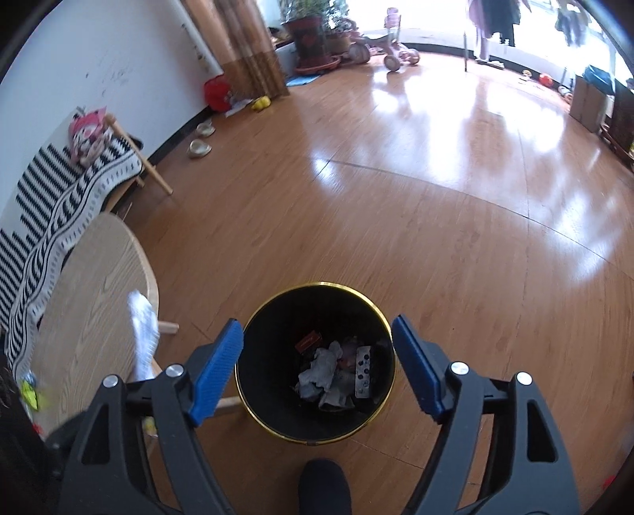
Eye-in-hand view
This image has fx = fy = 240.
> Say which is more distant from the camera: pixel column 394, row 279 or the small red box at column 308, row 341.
Pixel column 394, row 279 is further away.
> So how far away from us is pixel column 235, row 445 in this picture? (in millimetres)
It's roughly 475 mm from the lens.
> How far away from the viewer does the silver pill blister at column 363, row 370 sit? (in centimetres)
Its depth is about 45.2 cm.
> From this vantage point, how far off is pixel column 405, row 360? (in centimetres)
Approximately 9.3 cm.
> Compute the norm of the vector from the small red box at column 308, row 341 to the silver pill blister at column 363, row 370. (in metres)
About 0.132 m.
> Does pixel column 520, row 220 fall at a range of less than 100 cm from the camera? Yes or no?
yes
